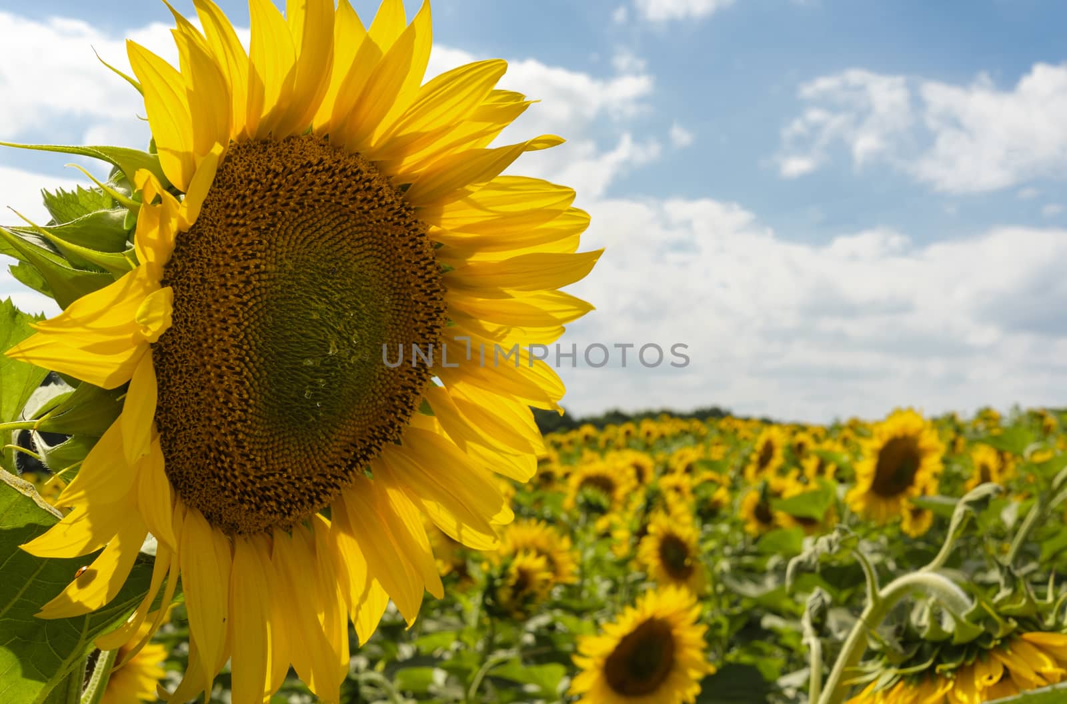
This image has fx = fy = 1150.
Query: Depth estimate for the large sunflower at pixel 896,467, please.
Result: Approx. 2.195 metres.
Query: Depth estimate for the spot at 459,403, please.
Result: Approx. 0.769 metres.
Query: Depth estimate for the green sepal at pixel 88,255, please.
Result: Approx. 0.533 metres.
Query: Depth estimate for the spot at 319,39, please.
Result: Approx. 0.630 metres.
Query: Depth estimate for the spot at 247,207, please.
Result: Approx. 0.646 metres.
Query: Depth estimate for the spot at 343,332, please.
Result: Approx. 0.687 metres.
